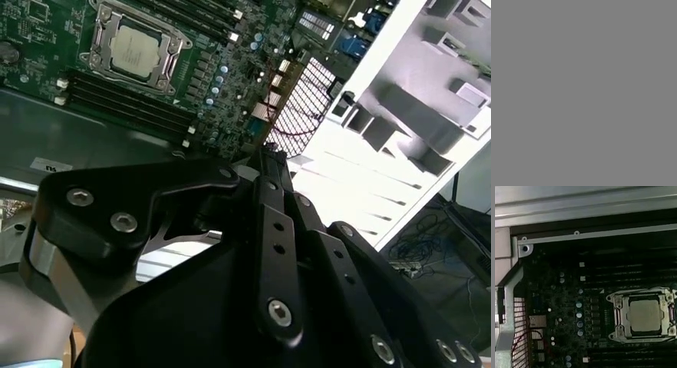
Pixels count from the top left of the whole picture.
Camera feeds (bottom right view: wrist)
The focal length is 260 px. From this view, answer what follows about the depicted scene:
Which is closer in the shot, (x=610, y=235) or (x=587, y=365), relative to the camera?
(x=610, y=235)

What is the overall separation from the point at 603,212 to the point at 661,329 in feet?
0.63

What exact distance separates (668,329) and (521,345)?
0.653 feet

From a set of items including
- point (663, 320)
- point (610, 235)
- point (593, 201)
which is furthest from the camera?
point (593, 201)

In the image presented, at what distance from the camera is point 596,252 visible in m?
0.38

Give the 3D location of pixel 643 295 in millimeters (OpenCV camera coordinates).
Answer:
(78, 26, 367)

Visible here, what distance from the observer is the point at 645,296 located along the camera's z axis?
36.8 centimetres

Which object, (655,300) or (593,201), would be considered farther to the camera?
(593,201)

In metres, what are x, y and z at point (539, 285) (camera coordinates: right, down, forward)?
(-0.069, 0.013, 0.377)

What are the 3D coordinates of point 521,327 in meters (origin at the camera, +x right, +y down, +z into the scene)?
(-0.082, 0.064, 0.312)

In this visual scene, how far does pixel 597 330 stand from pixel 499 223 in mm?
233

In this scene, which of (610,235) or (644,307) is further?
(644,307)

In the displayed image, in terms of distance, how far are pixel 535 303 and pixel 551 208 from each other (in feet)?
0.51

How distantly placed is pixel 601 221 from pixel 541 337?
0.623 feet

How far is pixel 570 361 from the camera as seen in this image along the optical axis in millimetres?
363

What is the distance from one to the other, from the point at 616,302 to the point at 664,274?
76mm

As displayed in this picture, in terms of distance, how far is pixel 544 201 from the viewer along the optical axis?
0.41 meters

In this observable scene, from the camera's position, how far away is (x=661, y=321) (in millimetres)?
360

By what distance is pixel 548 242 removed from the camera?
0.23 m

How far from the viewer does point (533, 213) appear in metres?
0.41

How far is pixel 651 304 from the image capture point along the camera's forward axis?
0.36 metres

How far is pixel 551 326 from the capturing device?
0.37m

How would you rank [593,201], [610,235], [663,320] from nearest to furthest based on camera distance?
[610,235] < [663,320] < [593,201]
